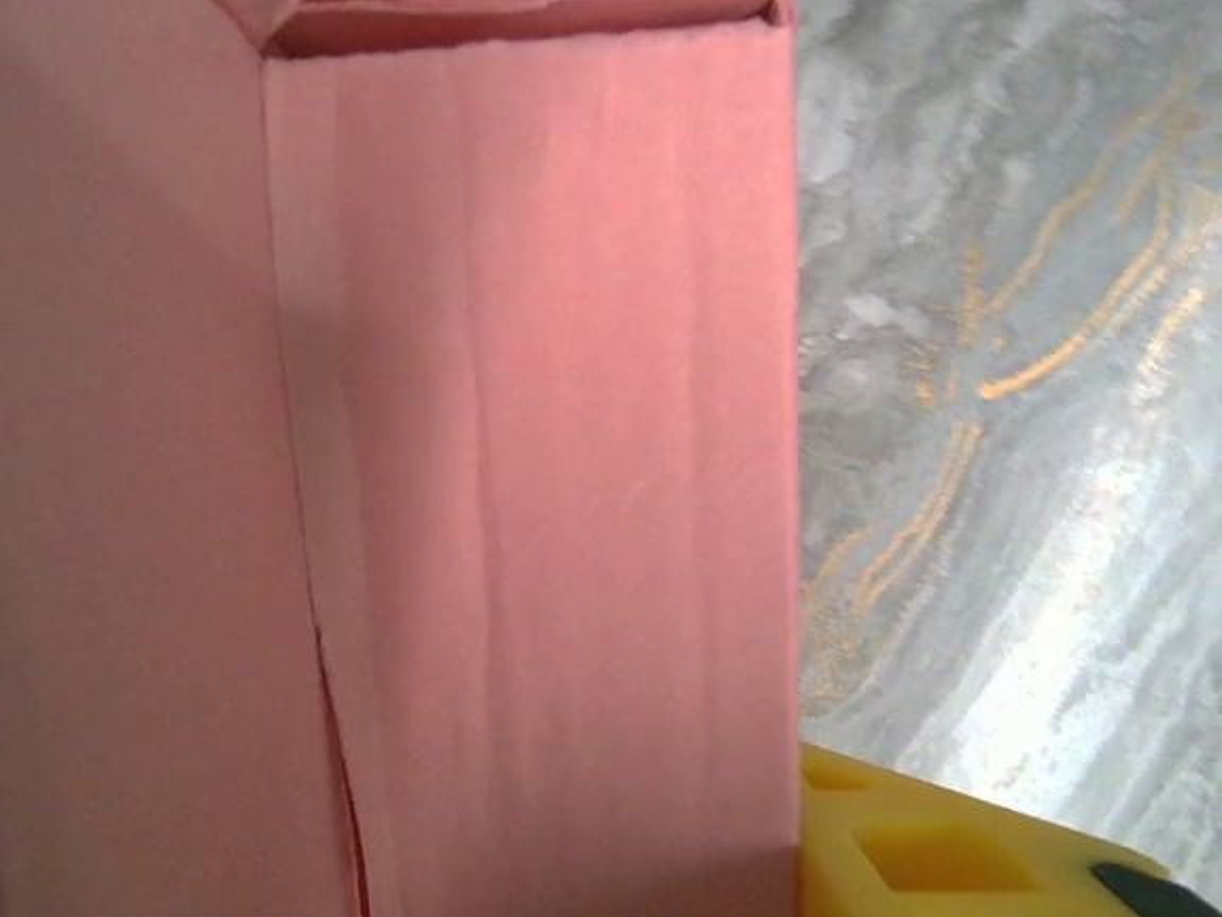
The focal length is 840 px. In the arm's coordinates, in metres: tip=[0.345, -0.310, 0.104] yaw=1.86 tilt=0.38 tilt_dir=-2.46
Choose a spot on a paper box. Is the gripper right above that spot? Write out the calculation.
Paper box: pixel (346, 383)
Where the gripper would land: (565, 788)
Error right in the picture ≈ -0.010 m
Error up in the picture ≈ 0.045 m
Picture right, in the arm's axes = (cos(yaw), sin(yaw)) = (cos(1.86), sin(1.86)) = (-0.285, 0.958)
Picture up, in the arm's axes = (-sin(yaw), cos(yaw)) = (-0.958, -0.285)
Move = error right × picture right + error up × picture up = -0.010 × (-0.285, 0.958) + 0.045 × (-0.958, -0.285) = (-0.040, -0.022) m
Goal = tip + move = (0.345, -0.310) + (-0.040, -0.022) = (0.305, -0.332) m
Distance to move = √((-0.040)² + (-0.022)²) = 0.046 m
Lined up (within 0.02 m)? 0.046 ≥ 0.02, so no
